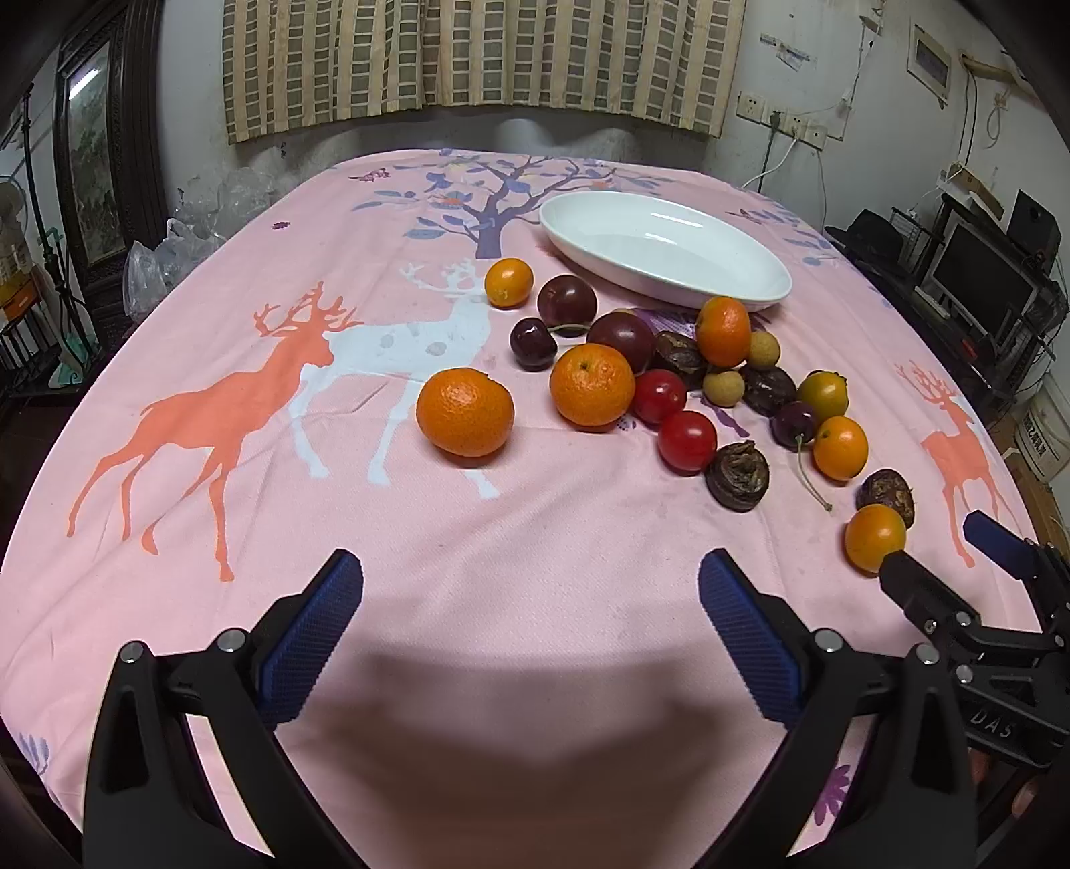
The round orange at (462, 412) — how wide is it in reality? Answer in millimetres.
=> 44 mm
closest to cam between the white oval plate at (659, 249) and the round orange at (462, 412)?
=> the round orange
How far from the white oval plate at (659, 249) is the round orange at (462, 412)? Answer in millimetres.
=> 328 mm
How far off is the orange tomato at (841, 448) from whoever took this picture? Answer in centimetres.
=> 18.7 cm
